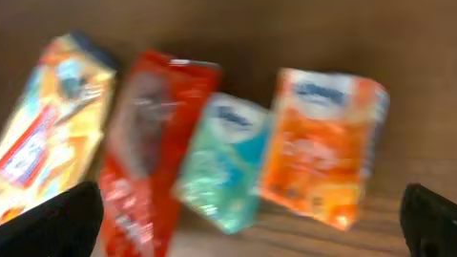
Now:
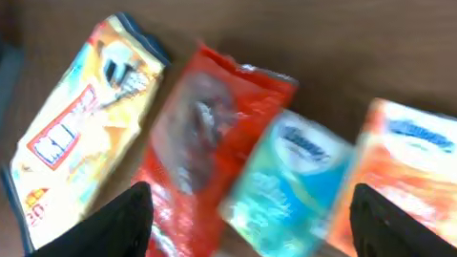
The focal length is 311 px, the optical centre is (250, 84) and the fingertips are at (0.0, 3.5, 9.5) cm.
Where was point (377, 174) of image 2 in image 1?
[291, 131]
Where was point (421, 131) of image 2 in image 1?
[317, 89]
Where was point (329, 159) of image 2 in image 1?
[254, 126]
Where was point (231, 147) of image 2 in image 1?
[175, 133]
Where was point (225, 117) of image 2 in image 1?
[167, 108]
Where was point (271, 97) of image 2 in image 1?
[200, 84]
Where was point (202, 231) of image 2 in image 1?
[160, 210]
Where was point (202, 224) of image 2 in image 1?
[159, 205]
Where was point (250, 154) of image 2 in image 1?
[191, 136]
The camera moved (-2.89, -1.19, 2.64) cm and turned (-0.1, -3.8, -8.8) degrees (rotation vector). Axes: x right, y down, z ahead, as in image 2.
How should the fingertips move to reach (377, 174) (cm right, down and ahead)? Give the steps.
Same point in image 1: (291, 131)
Lens distortion: small
With the camera's turn undone = (291, 131) rotated by (0.1, 3.8, 8.8) degrees = (304, 138)
Parallax in x = 304 - 377 = -73 px
Pixels from centre = 304 - 250 = 54 px
Depth = (focal length * move right - pixels from centre * move ahead) / parallax = (311 * (-2.89) - 54 * 2.64) / (-73) = (-898.79 - 142.56) / (-73) = -1041.35 / (-73) = 14.3 cm
Right of the camera = (x - centre x) * depth / focal length = (377 - 250) * 14.3 / 311 = 5.8 cm
Down from the camera = (y - centre y) * depth / focal length = (174 - 84) * 14.3 / 311 = 4.1 cm
Offset = (right, down, depth) - fingertips = (5.8, 4.1, 14.3) - (0.0, 3.5, 9.5) = (5.8, 0.6, 4.8) cm
Between the fingers? no
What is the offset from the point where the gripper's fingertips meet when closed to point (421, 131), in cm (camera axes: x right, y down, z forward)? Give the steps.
Same point in image 1: (317, 89)
Lens distortion: small
With the camera's turn undone = (317, 89) rotated by (0.1, 3.8, 8.8) degrees = (337, 100)
Parallax in x = 337 - 421 = -84 px
Pixels from centre = 337 - 250 = 87 px
Depth = (focal length * move right - pixels from centre * move ahead) / parallax = (311 * (-2.89) - 87 * 2.64) / (-84) = (-898.79 - 229.68) / (-84) = -1128.47 / (-84) = 13.4 cm
Right of the camera = (x - centre x) * depth / focal length = (421 - 250) * 13.4 / 311 = 7.4 cm
Down from the camera = (y - centre y) * depth / focal length = (131 - 84) * 13.4 / 311 = 2.0 cm
Offset = (right, down, depth) - fingertips = (7.4, 2.0, 13.4) - (0.0, 3.5, 9.5) = (7.4, -1.5, 3.9) cm
Between the fingers? no
